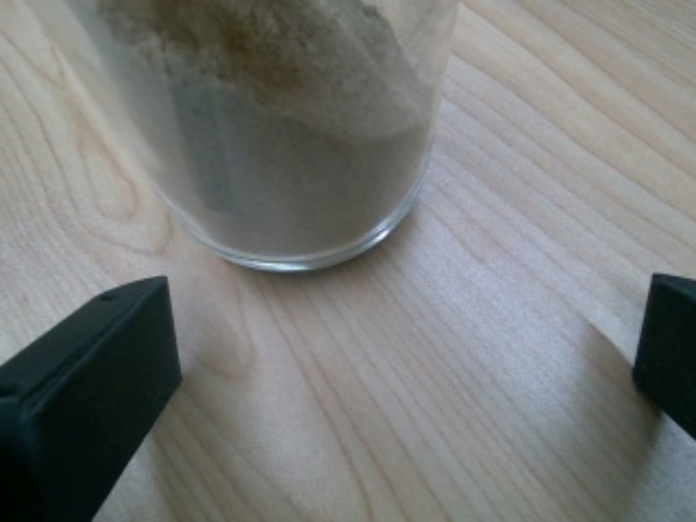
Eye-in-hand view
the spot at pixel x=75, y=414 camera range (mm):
64
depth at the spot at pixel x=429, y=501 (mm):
114
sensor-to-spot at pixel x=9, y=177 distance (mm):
162
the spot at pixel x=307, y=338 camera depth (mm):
133
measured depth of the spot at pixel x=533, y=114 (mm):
170
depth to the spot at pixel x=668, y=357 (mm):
86
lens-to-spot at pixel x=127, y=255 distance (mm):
147
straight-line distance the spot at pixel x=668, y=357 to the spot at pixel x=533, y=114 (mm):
110
